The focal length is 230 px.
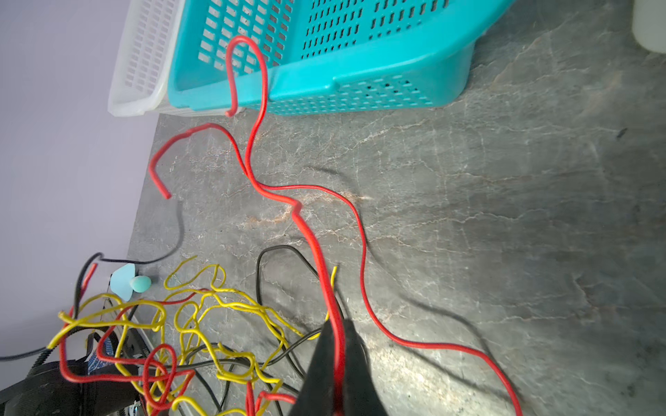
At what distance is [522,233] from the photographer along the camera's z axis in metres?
0.14

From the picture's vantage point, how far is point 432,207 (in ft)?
0.55

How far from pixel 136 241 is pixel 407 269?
0.62 meters

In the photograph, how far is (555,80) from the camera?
137mm

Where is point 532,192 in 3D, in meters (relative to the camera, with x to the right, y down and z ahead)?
(0.114, -0.004, 0.136)

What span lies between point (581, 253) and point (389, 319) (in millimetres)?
117

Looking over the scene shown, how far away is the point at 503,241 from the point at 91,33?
797 millimetres

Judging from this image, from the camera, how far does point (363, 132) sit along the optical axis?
0.21 metres

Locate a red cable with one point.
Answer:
[313,244]

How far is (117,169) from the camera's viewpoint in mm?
550

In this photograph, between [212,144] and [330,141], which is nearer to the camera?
[330,141]

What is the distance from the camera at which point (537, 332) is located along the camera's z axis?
126 mm

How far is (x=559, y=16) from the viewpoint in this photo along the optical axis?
0.14 m

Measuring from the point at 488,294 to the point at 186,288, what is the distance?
0.39 m

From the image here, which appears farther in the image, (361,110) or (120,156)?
(120,156)

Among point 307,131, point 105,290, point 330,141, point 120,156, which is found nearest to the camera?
point 330,141

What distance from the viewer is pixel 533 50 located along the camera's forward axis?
0.14 m

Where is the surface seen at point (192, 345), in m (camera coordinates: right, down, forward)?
(-0.200, 0.189, 0.322)
